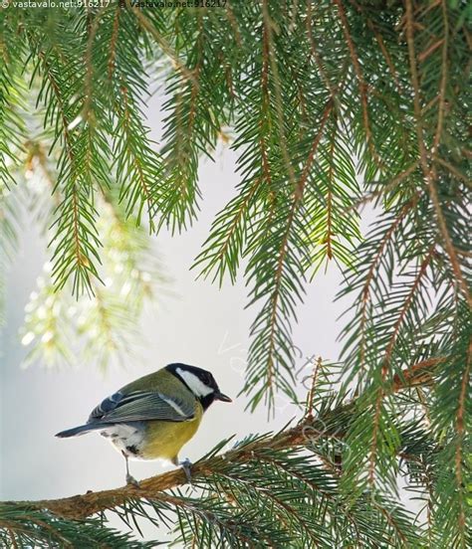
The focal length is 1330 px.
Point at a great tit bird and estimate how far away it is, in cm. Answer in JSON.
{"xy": [153, 414], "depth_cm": 93.1}
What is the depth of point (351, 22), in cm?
57.6
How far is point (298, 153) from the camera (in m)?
0.581
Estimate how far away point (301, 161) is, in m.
0.576
